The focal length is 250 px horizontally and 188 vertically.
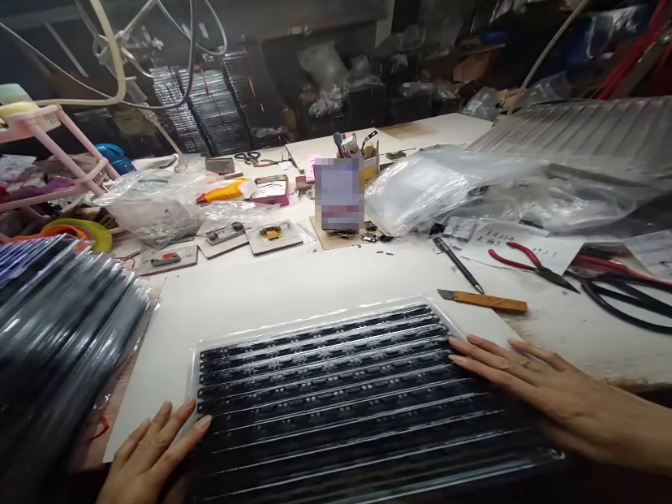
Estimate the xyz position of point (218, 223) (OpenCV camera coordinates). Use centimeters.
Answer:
(-28.4, -9.1, 57.6)

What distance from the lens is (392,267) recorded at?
17.69 inches

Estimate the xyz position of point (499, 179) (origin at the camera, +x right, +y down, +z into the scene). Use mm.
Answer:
(269, -161, 491)

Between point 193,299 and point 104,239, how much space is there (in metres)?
0.346

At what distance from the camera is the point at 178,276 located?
446 mm

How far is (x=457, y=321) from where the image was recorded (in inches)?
13.93

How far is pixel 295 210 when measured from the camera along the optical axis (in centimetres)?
62.0

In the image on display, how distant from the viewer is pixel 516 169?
1.631 ft

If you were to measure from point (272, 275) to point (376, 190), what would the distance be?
35.1 centimetres

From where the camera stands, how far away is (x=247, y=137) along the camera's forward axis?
2314 mm

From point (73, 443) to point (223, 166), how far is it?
3.143 feet

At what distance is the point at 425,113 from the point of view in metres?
2.658

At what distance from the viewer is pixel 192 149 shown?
2373mm

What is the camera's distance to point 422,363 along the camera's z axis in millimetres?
299

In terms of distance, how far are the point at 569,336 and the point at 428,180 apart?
0.378 meters

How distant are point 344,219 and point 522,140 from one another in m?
0.347

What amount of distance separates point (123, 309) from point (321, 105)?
99.13 inches

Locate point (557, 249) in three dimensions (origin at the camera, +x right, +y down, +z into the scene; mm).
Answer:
(335, -3, 458)

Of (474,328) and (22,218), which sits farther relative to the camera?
(22,218)
